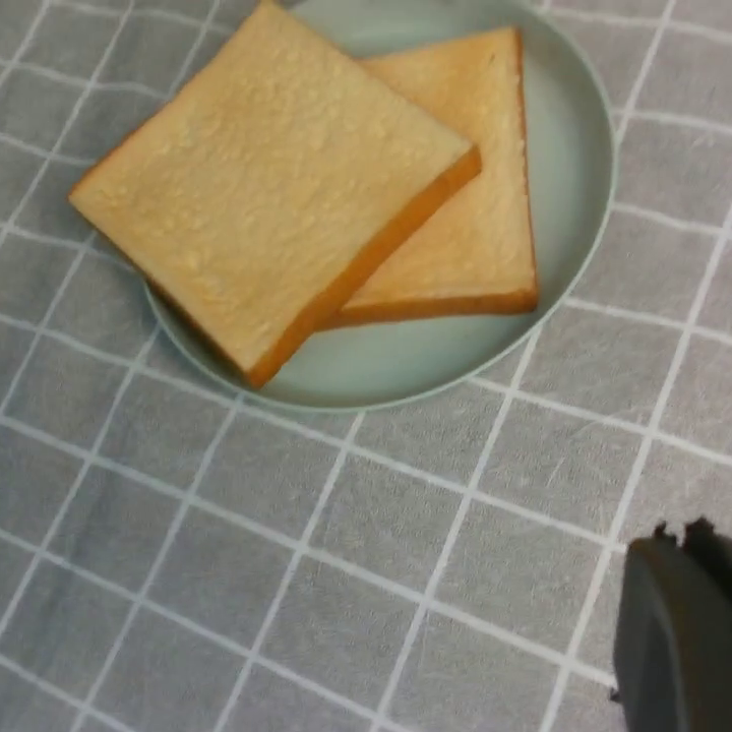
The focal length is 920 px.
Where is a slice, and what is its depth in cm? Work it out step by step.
Position in the image: (270, 186)
Endpoints: (162, 292), (376, 80)
Apparent span = √((376 − 162)² + (292 − 80)²) = 301 px
Physical span ≈ 11.2 cm
Distance = focal length × physical span / apparent span = 920 × 11.2 / 301 = 34.2 cm
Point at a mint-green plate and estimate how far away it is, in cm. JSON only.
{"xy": [365, 367], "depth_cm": 34.1}
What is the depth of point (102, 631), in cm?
33.1
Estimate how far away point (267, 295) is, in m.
0.324
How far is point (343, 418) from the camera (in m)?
0.338
